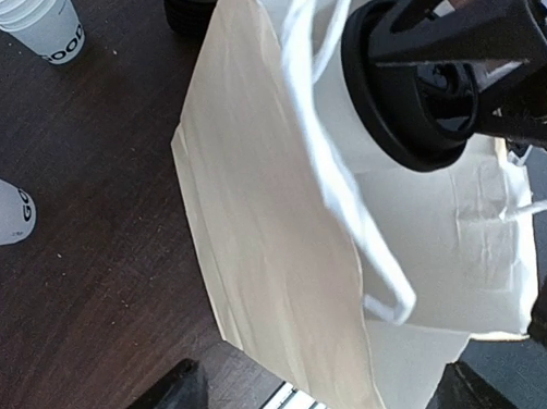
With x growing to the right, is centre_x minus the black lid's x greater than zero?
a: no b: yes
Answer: a
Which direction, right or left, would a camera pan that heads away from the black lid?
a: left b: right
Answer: a
